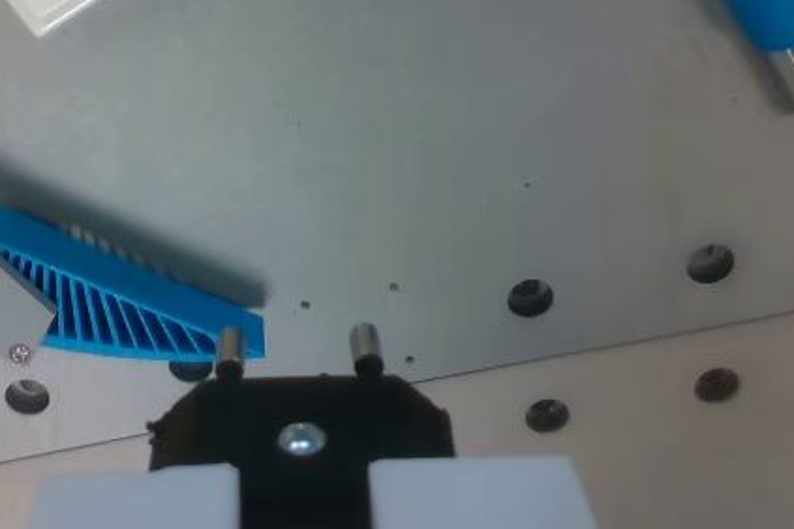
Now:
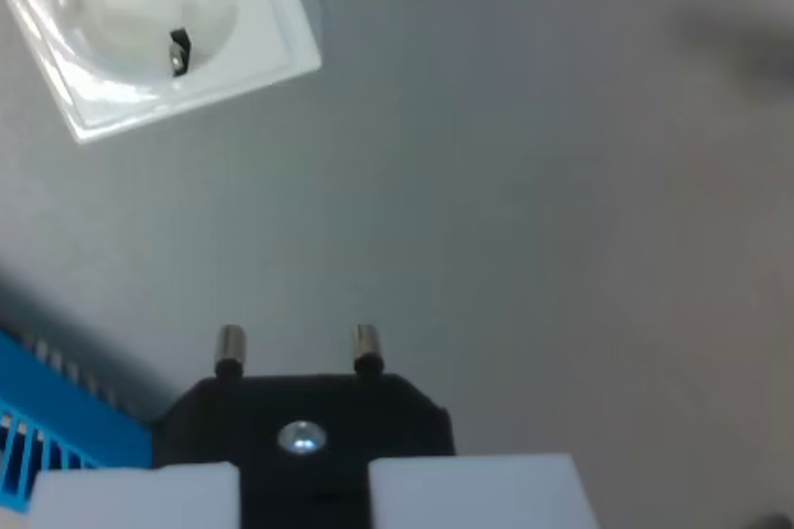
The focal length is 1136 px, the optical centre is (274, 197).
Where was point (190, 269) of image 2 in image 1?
[171, 139]
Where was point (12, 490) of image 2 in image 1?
[72, 335]
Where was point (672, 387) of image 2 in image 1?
[586, 153]
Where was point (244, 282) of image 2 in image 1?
[216, 141]
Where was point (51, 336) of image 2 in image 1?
[82, 221]
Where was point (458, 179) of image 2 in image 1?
[357, 16]
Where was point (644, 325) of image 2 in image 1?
[545, 105]
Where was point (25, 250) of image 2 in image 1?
[42, 152]
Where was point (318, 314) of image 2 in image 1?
[280, 155]
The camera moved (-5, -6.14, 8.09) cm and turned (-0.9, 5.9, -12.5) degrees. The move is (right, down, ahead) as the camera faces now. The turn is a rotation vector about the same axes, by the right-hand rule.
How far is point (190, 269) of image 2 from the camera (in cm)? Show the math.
Match in image 1: (171, 139)
Lens distortion: small
Without the rotation = (171, 139) rotated by (0.9, -5.9, 12.5) degrees = (70, 86)
Shift in y = 86 - 269 = -183 px
Pixels from centre = 86 - 197 = -111 px
Depth = (focal length * move down - pixels from centre * move ahead) / shift = (1136 * (-6.14) - (-111) * 8.09) / (-183) = (-6975.04 - (-897.99)) / (-183) = -6077.05 / (-183) = 33.2 cm
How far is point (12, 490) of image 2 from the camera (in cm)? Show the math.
Match in image 1: (72, 335)
Lens distortion: small
Without the rotation = (72, 335) rotated by (0.9, -5.9, 12.5) degrees = (-74, 259)
Shift in y = 259 - 490 = -231 px
Pixels from centre = 259 - 197 = 62 px
Depth = (focal length * move down - pixels from centre * move ahead) / shift = (1136 * (-6.14) - 62 * 8.09) / (-231) = (-6975.04 - 501.58) / (-231) = -7476.62 / (-231) = 32.4 cm
